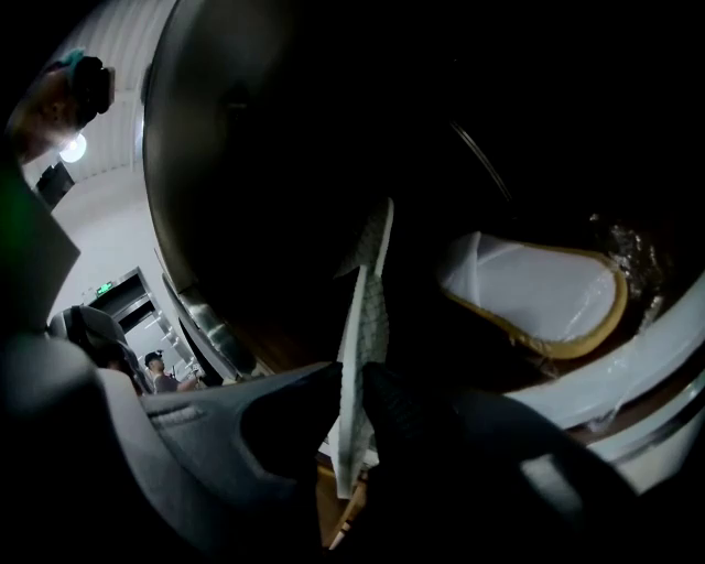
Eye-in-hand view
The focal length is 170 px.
**Question:** What's the depth of pixel (484,289) in this frame? [centimetres] Roughly is fine. Leave out the unit.
**Answer:** 13

**Question:** Who's farther from the camera here, pixel (487,281) or pixel (273,347)?
**Answer:** pixel (273,347)

**Question:** Measure how far pixel (496,297) and pixel (459,253) are from each other. [centimetres] Roughly is fine. Leave out the unit.
**Answer:** 8

**Question:** Compute the depth of pixel (459,253) in camera coordinates. [centimetres] Roughly is fine. Leave out the unit.
**Answer:** 18

**Question:** distance from camera to pixel (496,297)? [centimetres] Roughly is fine. Leave out the unit.
**Answer:** 11

**Question:** Distance of pixel (490,289) from the lens? [centimetres] Roughly is fine. Leave out the unit.
**Answer:** 12

**Question:** camera to pixel (466,257) distance pls
[centimetres] Roughly is fine. Leave out the unit.
**Answer:** 16

